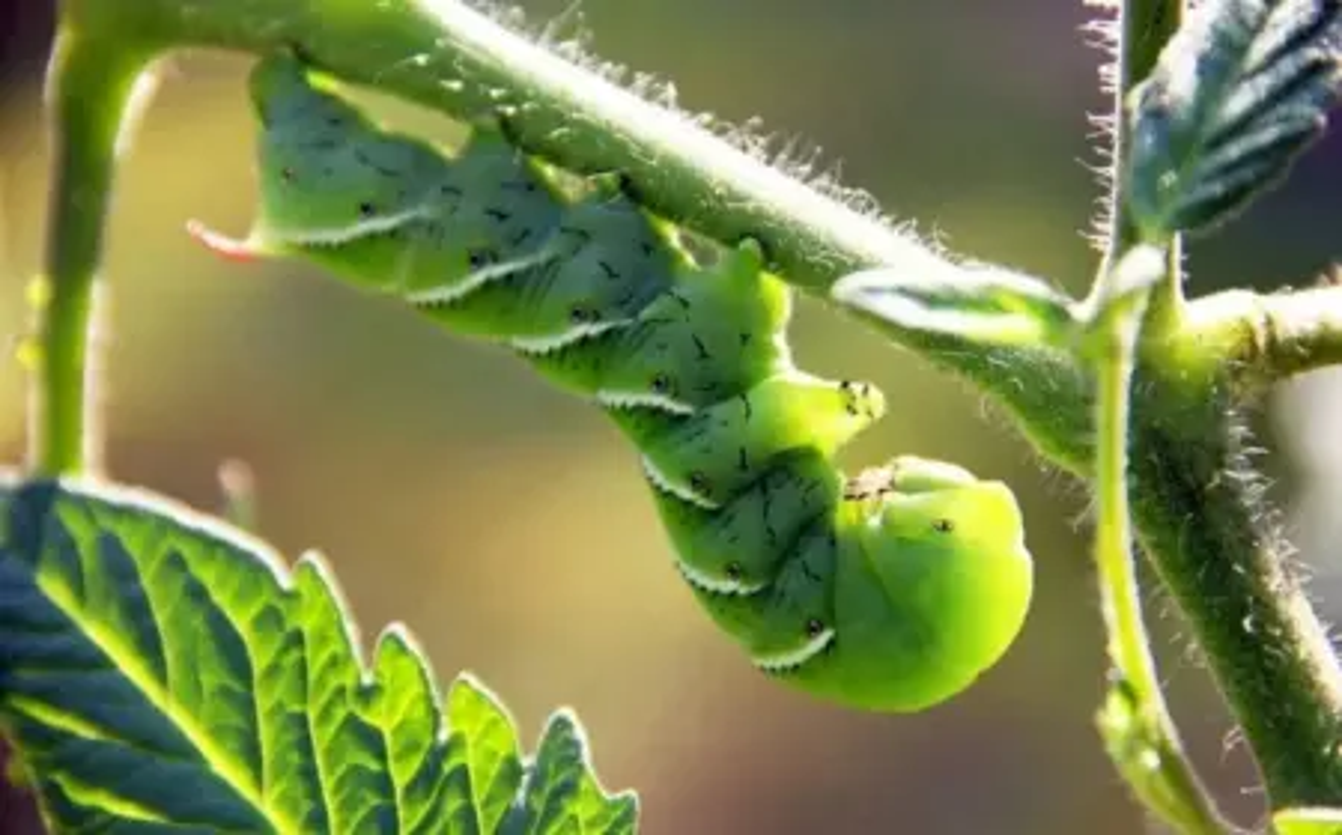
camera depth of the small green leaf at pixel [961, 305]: 195 mm
